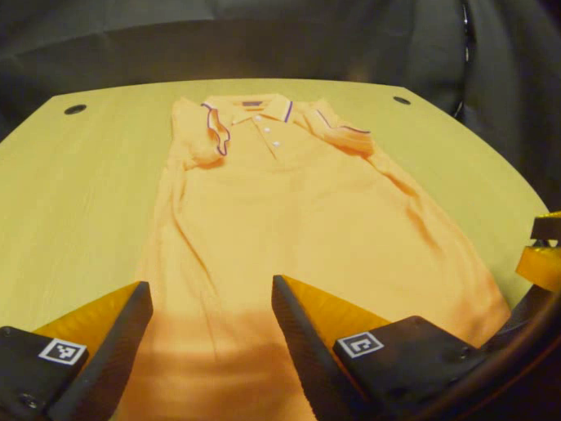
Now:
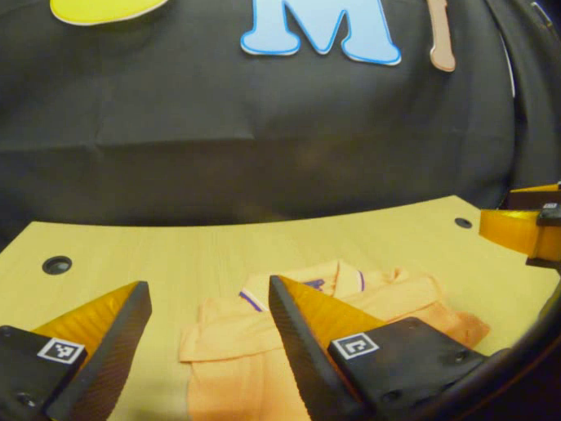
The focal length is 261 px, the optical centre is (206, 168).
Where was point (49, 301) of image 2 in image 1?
[68, 124]
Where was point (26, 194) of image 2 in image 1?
[46, 77]
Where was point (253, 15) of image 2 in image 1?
out of view
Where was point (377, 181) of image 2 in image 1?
[321, 61]
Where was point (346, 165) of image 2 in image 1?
[291, 44]
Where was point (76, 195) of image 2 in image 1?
[87, 73]
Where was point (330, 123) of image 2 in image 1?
[274, 13]
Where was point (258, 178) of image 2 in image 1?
[221, 50]
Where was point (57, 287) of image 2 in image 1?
[74, 117]
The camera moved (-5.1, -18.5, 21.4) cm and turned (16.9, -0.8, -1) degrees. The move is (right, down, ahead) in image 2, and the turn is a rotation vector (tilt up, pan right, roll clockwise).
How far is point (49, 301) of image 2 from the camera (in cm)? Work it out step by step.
Same point in image 1: (68, 124)
Lens distortion: too large to triangulate
Depth ≈ 28.6 cm
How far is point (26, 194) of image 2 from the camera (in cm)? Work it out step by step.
Same point in image 1: (46, 77)
Lens distortion: too large to triangulate
Depth ≈ 53.7 cm
